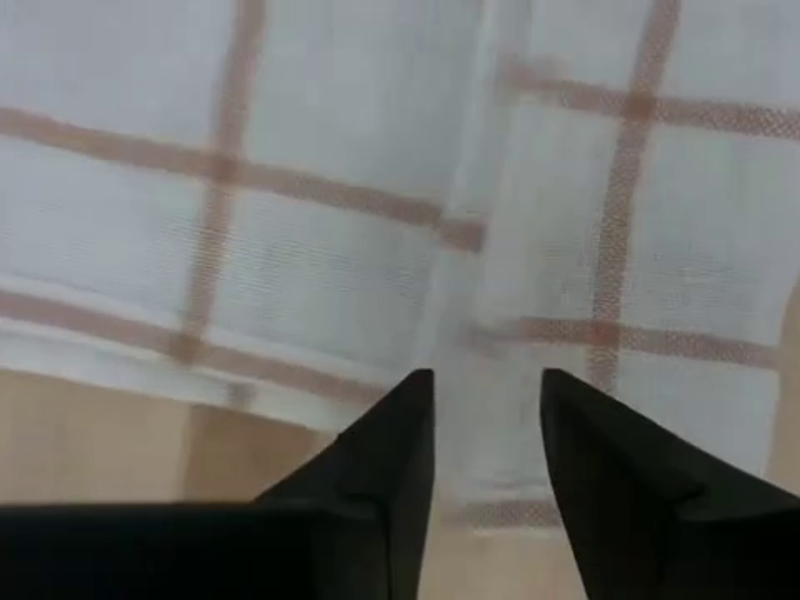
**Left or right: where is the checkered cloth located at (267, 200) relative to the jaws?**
Left.

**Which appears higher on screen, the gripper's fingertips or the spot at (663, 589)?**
The gripper's fingertips.

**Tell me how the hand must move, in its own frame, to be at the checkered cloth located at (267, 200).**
Left by 5.6 centimeters / up by 3.3 centimeters / forward by 4.3 centimeters.

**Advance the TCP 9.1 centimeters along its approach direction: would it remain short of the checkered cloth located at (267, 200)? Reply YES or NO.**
NO.

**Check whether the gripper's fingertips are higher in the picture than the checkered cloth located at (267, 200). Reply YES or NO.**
NO.

